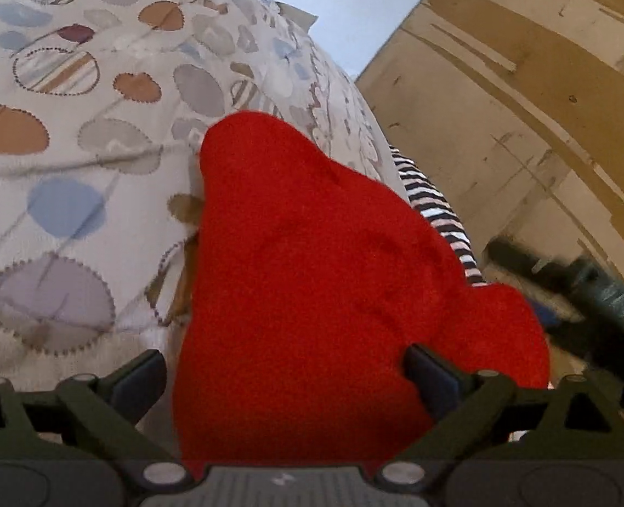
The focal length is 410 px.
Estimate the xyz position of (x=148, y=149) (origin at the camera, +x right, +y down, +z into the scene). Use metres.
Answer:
(-0.119, -0.077, 0.275)

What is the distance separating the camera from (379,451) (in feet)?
0.395

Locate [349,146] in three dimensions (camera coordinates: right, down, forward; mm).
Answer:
(52, -146, 544)

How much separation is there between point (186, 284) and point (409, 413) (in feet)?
0.491

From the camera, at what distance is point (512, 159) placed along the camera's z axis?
88.3cm

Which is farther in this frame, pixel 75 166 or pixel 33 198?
pixel 75 166

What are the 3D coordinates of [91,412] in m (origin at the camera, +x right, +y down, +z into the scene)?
(-0.047, 0.034, 0.073)

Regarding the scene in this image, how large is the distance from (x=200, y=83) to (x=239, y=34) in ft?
0.593

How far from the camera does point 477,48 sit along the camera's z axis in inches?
41.02

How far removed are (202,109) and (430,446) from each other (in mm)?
372

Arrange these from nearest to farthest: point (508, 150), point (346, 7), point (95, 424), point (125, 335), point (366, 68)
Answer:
point (95, 424), point (125, 335), point (508, 150), point (346, 7), point (366, 68)

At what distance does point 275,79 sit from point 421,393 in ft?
1.625

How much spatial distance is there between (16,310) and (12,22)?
30.6 cm

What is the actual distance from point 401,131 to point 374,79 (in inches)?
12.61

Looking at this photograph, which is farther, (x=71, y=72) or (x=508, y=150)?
(x=508, y=150)

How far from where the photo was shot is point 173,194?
0.870 feet

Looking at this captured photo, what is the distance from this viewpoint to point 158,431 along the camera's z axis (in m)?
0.155

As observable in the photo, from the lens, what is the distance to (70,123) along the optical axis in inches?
9.36

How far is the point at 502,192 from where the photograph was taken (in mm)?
887

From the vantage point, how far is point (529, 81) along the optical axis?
0.875 m

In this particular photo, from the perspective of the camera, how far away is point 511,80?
925mm

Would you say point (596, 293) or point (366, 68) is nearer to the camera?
point (596, 293)

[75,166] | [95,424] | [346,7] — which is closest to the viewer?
[95,424]
